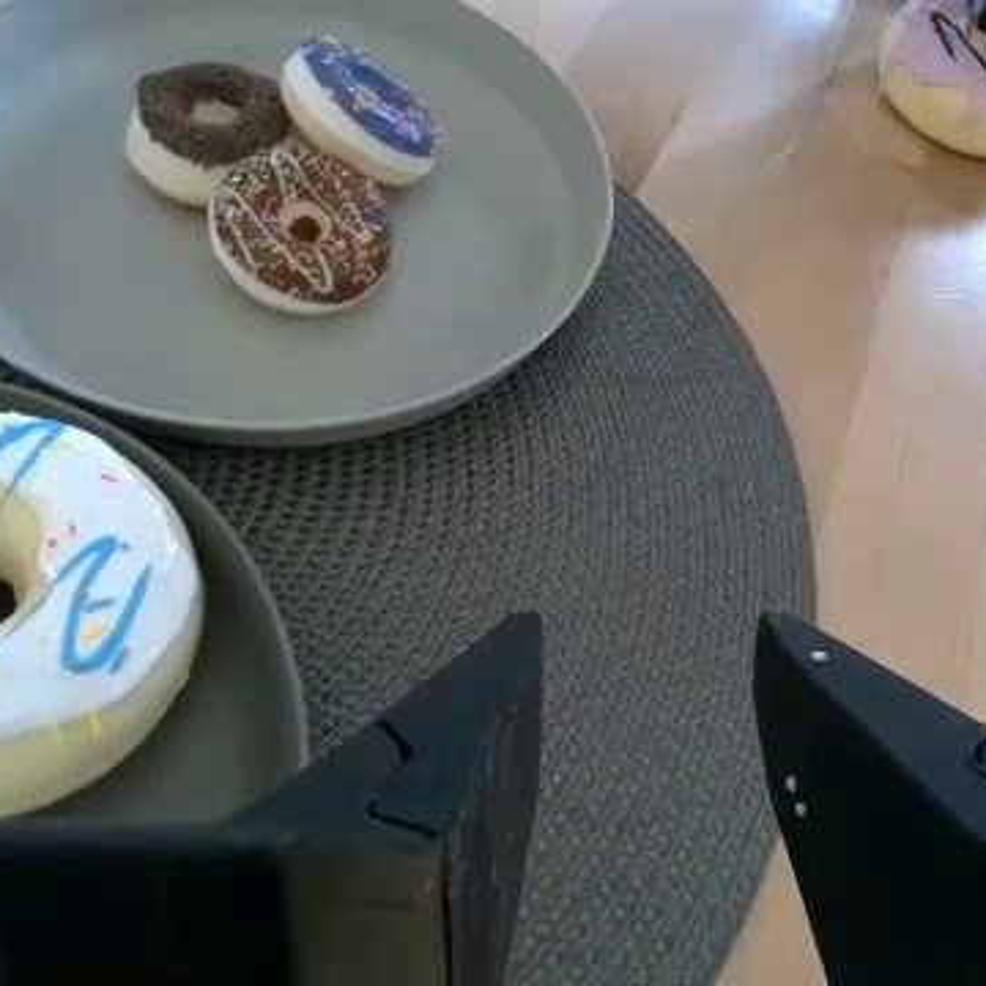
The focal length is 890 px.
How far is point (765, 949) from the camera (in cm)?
19.1
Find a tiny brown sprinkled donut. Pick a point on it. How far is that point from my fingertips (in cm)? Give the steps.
Where the fingertips would meet: pixel (629, 659), depth ≈ 11.0 cm
Tiny brown sprinkled donut: pixel (299, 209), depth ≈ 24.0 cm
Ahead = object depth - fingertip depth = 24.0 - 11.0 = 13.0 cm
Right of the fingertips ≈ -7.7 cm
Down from the fingertips ≈ -9.9 cm
Straight-line distance = √(ahead² + right² + down²) = √(13.0² + (-7.7)² + (-9.9)²) = 18.1 cm
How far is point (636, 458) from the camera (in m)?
0.249
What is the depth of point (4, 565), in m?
0.174
